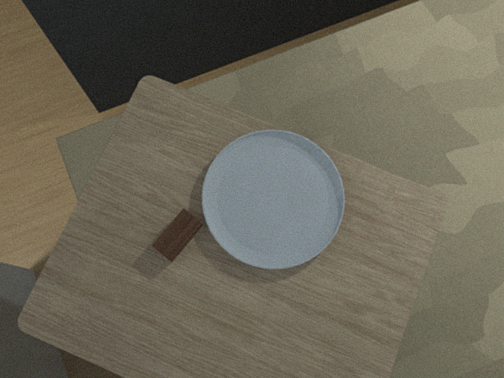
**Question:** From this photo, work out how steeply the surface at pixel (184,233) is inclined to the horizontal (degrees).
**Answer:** ~0 deg.

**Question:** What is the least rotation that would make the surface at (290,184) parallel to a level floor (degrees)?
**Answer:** ~0 deg.

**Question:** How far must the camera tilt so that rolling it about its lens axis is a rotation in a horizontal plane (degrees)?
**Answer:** ~14 deg.

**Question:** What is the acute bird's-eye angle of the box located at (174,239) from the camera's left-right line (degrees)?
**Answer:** ~52 deg.

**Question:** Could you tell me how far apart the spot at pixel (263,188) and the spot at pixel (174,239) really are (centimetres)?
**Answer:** ~12 centimetres.

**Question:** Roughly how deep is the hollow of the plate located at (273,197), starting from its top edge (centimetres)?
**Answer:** ~1 centimetre.

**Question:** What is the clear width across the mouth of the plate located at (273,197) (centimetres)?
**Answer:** ~17 centimetres.

